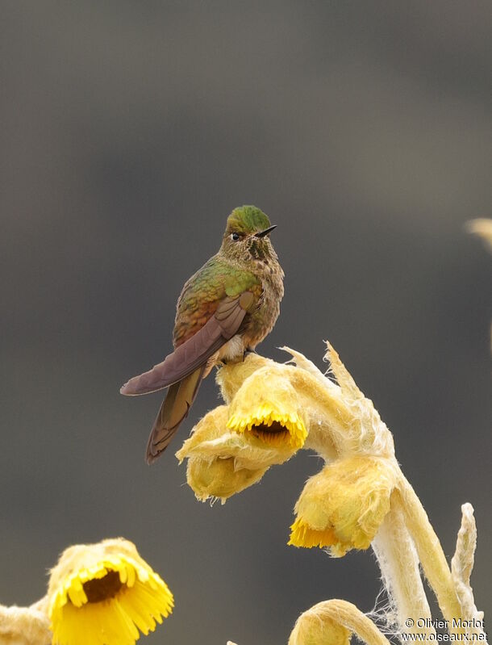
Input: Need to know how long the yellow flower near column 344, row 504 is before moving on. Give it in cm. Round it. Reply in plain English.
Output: Measured end to end, the yellow flower near column 344, row 504 is approximately 4 cm.
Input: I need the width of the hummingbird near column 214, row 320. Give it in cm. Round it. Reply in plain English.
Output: The real-world width of the hummingbird near column 214, row 320 is close to 4 cm.
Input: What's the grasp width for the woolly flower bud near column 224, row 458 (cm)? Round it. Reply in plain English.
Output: The estimated width of the woolly flower bud near column 224, row 458 is 3 cm.
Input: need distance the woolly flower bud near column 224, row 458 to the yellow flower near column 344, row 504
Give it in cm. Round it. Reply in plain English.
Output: The direct distance between the woolly flower bud near column 224, row 458 and the yellow flower near column 344, row 504 works out to 5 cm.
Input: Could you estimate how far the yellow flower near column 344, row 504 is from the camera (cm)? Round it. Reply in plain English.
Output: Seen from the camera, the yellow flower near column 344, row 504 lies at a depth of 56 cm.
